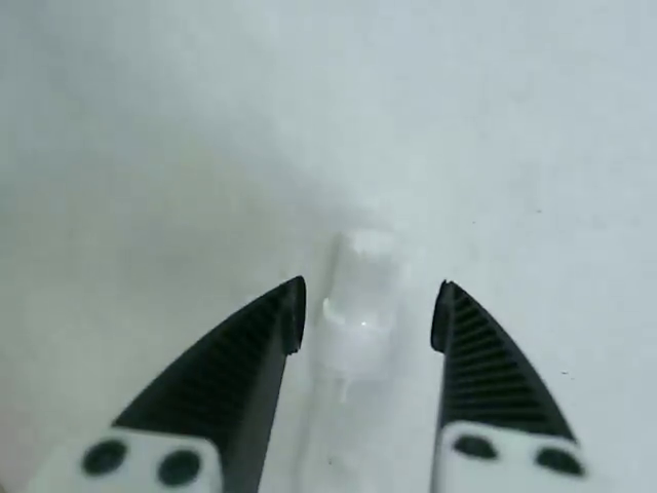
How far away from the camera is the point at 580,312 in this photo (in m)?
0.14

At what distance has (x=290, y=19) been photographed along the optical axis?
4.36 inches

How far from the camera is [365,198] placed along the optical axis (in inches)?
4.96

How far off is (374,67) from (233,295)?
0.08 metres

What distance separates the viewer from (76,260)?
5.45 inches

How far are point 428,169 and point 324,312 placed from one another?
0.05m

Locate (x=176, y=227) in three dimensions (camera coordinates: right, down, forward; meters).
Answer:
(-0.047, -0.006, 0.133)

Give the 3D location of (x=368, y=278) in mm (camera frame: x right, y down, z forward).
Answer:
(9, 9, 137)

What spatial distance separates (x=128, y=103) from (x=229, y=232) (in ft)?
0.14

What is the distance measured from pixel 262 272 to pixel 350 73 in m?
0.06

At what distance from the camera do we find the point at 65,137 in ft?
0.41

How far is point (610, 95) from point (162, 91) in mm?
112

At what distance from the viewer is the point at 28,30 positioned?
11.4 cm

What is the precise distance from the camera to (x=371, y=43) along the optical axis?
112 millimetres

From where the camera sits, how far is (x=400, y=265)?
13.6cm

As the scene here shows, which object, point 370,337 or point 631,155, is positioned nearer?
point 631,155

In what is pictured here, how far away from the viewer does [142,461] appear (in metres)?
0.07

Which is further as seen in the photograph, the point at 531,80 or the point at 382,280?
the point at 382,280

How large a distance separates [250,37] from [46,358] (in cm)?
12.2

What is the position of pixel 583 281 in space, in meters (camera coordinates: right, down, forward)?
(0.069, 0.010, 0.132)

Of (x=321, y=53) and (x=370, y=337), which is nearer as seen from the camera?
(x=321, y=53)
